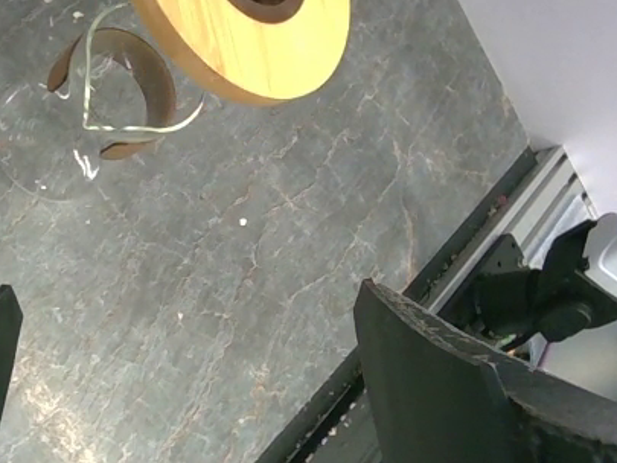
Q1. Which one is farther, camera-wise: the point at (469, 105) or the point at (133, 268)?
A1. the point at (469, 105)

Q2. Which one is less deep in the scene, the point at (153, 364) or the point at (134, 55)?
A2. the point at (134, 55)

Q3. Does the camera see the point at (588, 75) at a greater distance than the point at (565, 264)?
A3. yep

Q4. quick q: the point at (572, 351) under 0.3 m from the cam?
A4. nope

